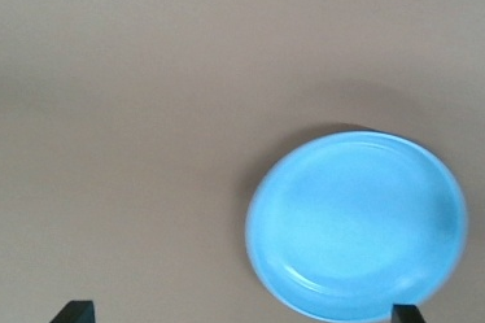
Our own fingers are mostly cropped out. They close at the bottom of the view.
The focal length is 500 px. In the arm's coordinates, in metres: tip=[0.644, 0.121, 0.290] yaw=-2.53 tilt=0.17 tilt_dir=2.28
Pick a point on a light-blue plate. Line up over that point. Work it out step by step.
Light-blue plate: at (357, 222)
Spot straight below the gripper: (258, 103)
Error right in the image: about 0.090 m
Error up in the image: about -0.116 m
Image right, in the arm's axes = (cos(yaw), sin(yaw)) = (cos(-2.53), sin(-2.53)) = (-0.819, -0.574)
Image up, in the arm's axes = (-sin(yaw), cos(yaw)) = (0.574, -0.819)
Move = error right * image right + error up * image up = 0.090 * (-0.819, -0.574) + (-0.116) * (0.574, -0.819) = (-0.140, 0.043) m
Target = tip + move = (0.644, 0.121) + (-0.140, 0.043) = (0.504, 0.164) m
Length of the move = sqrt((-0.140)^2 + 0.043^2) = 0.146 m
Lined up already (within 0.02 m)? 0.146 >= 0.02, so no
